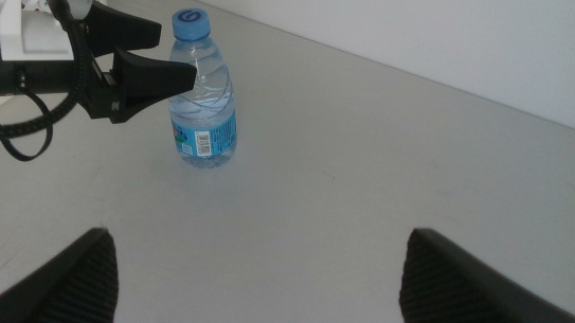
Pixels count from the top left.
Question: Need the left-right offset of the bottle wrt the fingertips. Use cm.
Answer: left by 3.8 centimeters

Question: Tell me if the blue cap is further right than the fingers. Answer yes or no.
Answer: no

Question: As the gripper's camera sees it, which way, up or down, to aim at the blue cap?
Answer: up

Question: fingertips to the bottle, forward component along the approach axis only? Use cm.
Answer: 32.0 centimeters

Question: After going 10 centimeters forward, am I still short of the blue cap? Answer yes or no.
Answer: yes

